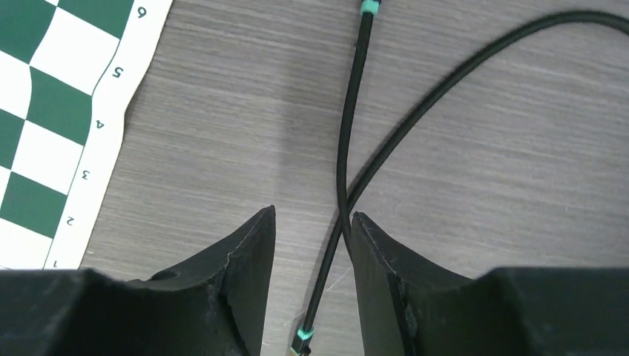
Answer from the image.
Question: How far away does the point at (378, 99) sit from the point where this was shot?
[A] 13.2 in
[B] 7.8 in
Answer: B

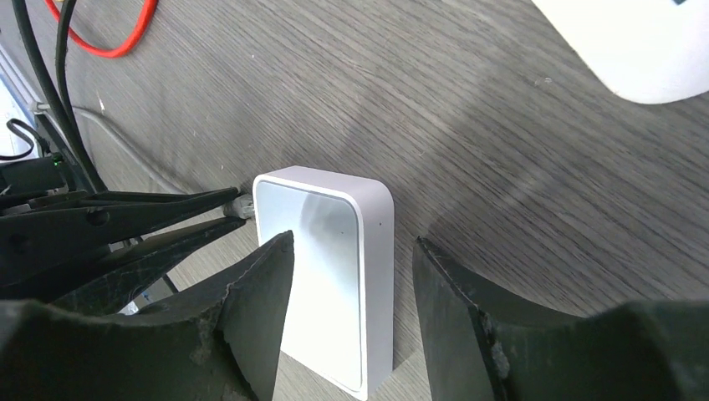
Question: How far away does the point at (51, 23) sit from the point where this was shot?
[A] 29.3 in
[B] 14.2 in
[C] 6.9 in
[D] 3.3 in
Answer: B

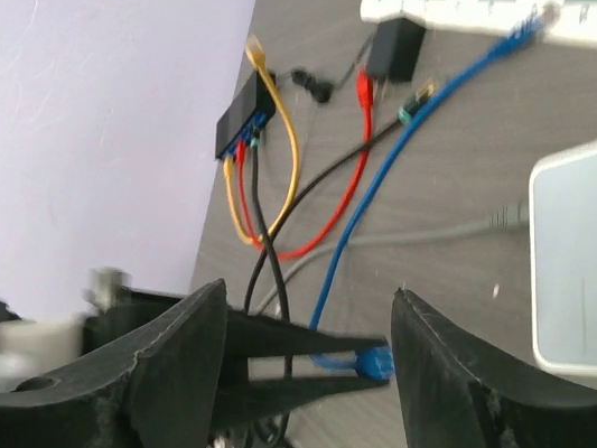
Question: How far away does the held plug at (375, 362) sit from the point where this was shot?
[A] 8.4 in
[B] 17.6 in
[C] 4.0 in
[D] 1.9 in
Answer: A

